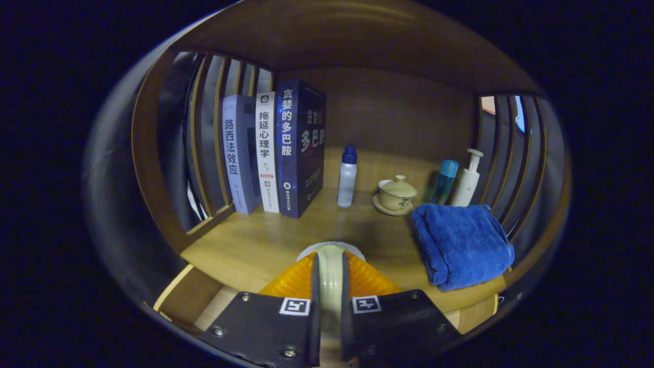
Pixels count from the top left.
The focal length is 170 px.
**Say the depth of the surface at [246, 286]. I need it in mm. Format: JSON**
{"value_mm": 155}

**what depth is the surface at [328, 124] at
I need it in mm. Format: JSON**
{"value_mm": 378}

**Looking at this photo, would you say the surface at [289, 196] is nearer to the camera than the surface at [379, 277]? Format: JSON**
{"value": false}

